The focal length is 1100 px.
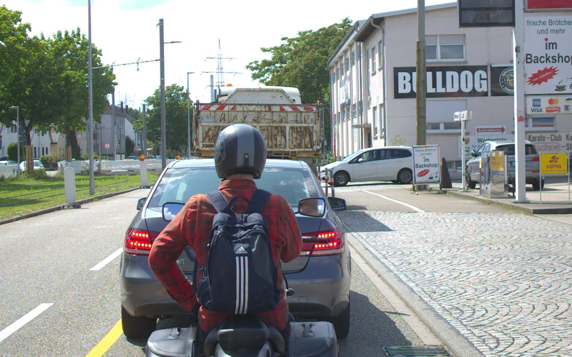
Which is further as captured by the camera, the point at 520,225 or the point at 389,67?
the point at 389,67

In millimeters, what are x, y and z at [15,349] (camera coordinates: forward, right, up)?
(8591, -2121, -1332)

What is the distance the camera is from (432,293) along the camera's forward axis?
1168cm

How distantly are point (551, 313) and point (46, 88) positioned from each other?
216 feet

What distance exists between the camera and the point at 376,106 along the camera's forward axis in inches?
2338

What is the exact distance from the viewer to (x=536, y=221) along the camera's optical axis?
21281 mm

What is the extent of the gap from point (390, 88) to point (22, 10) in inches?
856

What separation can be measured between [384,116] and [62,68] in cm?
2677

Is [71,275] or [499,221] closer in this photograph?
[71,275]

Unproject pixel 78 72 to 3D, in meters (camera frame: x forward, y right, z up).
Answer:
(73.96, -14.00, 7.14)

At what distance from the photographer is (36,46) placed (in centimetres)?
5880

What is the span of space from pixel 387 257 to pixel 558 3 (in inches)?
479

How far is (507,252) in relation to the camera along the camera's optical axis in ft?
50.4

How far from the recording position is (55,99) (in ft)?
240

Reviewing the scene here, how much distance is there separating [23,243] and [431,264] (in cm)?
774

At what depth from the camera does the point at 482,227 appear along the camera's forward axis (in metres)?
20.2

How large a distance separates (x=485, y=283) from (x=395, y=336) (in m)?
3.28

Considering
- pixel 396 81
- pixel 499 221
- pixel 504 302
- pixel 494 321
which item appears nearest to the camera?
pixel 494 321

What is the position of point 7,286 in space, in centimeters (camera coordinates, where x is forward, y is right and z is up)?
(1266, -322, -124)

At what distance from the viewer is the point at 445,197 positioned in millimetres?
31193

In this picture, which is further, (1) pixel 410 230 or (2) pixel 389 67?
(2) pixel 389 67

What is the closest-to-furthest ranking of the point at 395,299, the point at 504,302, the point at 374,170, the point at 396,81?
the point at 504,302 < the point at 395,299 < the point at 374,170 < the point at 396,81

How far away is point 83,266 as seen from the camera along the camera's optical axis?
14.7 meters
